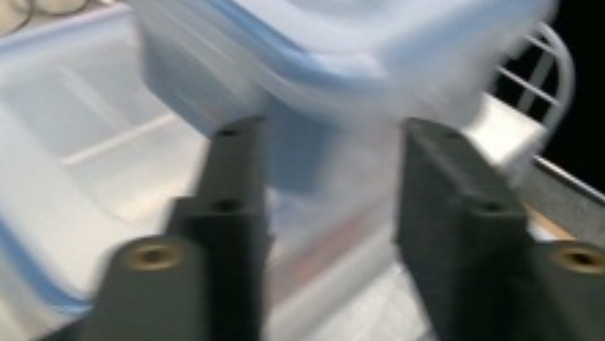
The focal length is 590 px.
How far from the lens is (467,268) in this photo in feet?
0.272

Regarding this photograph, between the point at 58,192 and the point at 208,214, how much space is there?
104mm

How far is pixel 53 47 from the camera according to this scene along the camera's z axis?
8.31 inches

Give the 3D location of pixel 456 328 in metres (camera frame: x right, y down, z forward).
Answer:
(0.023, 0.024, 0.088)

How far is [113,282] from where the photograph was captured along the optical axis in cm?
7.0

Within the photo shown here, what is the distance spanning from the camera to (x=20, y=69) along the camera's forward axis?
203 millimetres

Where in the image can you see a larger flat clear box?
[17,159]

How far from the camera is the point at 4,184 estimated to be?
0.167 m

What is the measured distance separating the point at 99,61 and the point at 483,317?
0.175 metres

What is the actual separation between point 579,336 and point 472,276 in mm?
22

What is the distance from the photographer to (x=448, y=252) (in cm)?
8.7

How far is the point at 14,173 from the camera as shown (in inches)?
6.74

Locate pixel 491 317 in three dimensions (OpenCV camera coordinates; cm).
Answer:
(2.7, 2.1, 8.5)

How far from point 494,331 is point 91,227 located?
0.116 meters

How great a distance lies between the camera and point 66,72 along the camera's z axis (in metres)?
0.209
